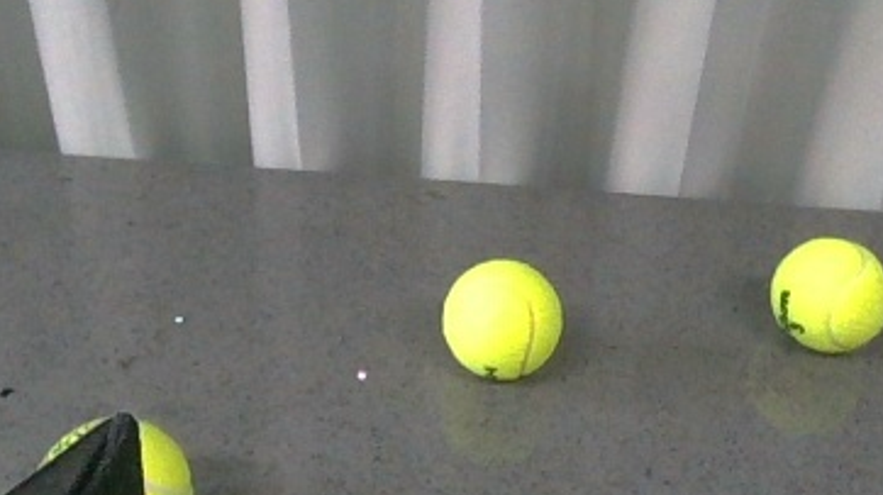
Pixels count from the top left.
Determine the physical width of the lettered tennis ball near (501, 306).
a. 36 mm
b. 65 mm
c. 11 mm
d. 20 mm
b
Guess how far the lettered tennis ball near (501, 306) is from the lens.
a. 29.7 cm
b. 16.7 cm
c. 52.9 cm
c
